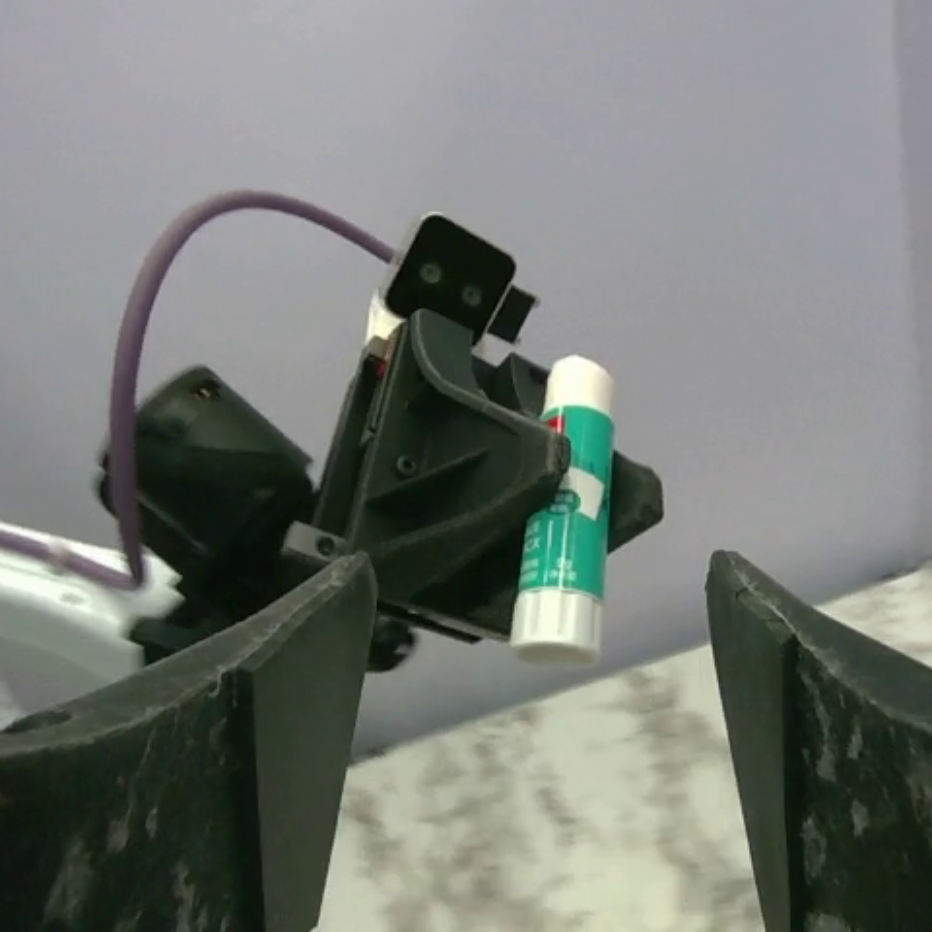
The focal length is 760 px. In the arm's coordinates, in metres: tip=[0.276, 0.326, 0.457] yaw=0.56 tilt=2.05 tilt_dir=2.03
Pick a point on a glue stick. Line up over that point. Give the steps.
Glue stick: pixel (556, 620)
Spot straight below the gripper: (552, 625)
Error right in the picture ≈ 0.000 m
Error up in the picture ≈ 0.002 m
Picture right, in the arm's axes = (cos(yaw), sin(yaw)) = (cos(0.56), sin(0.56)) = (0.847, 0.531)
Picture up, in the arm's axes = (-sin(yaw), cos(yaw)) = (-0.531, 0.847)
Move = error right · picture right + error up · picture up = 0.000 · (0.847, 0.531) + 0.002 · (-0.531, 0.847) = (-0.001, 0.002) m
New position = tip + move = (0.276, 0.326) + (-0.001, 0.002) = (0.275, 0.328) m
Distance to move = √((-0.001)² + 0.002²) = 0.002 m
Already lined up (within 0.02 m)? 0.002 < 0.02, so yes
